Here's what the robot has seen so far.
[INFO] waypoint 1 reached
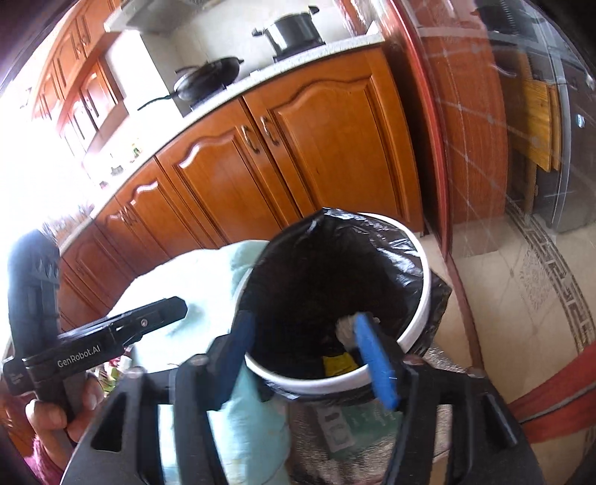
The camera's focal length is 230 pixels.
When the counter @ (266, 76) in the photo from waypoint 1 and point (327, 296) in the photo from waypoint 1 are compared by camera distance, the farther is the counter @ (266, 76) in the photo from waypoint 1.
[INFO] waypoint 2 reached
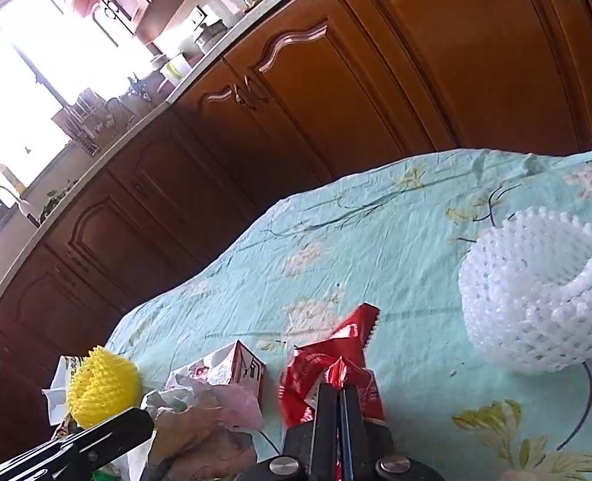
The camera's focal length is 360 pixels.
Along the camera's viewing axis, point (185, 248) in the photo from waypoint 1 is 109.5 centimetres out.
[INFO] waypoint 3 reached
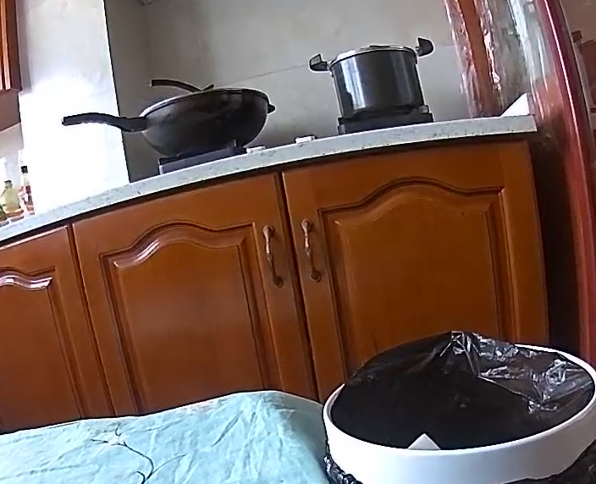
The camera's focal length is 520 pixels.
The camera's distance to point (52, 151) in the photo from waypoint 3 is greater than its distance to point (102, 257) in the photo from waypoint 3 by 34.8 centimetres.
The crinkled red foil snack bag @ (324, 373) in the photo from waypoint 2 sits 13.7 centimetres from the camera.
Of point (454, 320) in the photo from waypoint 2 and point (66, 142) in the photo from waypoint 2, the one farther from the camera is point (66, 142) in the photo from waypoint 2.
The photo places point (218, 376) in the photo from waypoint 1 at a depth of 6.9 centimetres.
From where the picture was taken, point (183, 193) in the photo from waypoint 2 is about 138.2 centimetres away.
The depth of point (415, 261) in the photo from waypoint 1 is 18.4 centimetres.
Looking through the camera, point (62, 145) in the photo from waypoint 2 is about 144.8 centimetres away.
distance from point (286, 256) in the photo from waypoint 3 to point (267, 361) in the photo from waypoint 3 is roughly 20.4 centimetres
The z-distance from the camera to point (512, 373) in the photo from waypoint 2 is 13.9 centimetres.
